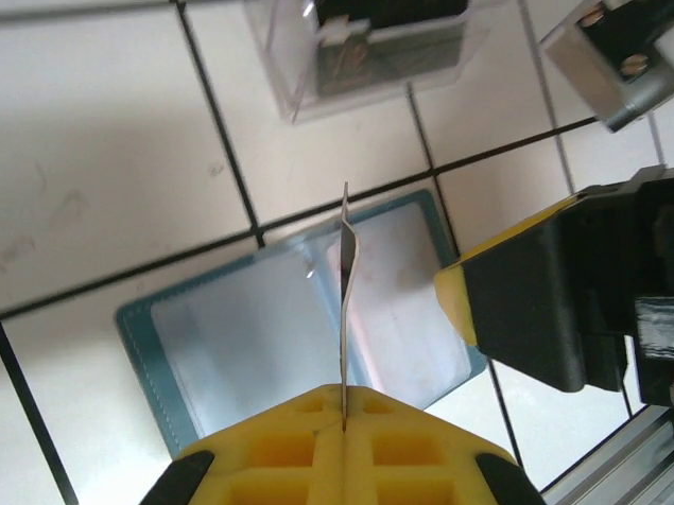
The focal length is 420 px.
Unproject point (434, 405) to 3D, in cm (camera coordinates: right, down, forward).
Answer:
(5.1, 8.0, 21.7)

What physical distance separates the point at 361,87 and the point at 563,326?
13.8 centimetres

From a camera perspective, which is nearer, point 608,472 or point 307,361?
point 307,361

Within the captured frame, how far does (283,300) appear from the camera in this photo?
7.30 inches

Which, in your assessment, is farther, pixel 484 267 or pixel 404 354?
pixel 404 354

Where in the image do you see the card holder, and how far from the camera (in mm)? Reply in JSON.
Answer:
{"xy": [243, 338], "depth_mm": 178}

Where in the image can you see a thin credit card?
(344, 316)

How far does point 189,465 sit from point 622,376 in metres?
0.137

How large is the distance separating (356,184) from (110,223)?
0.354 feet

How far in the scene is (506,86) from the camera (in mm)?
246

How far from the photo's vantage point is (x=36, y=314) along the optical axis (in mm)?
150

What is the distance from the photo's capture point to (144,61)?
16.7cm

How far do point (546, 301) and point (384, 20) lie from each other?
13.2cm

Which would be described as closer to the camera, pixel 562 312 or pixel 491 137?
pixel 562 312

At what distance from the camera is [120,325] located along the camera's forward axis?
0.528 ft

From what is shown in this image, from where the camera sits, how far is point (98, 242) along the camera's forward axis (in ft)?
0.521

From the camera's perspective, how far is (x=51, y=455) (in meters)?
0.151

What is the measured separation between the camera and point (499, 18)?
0.801 feet

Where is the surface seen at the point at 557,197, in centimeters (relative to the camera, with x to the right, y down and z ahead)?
(13.7, -3.4, 26.0)
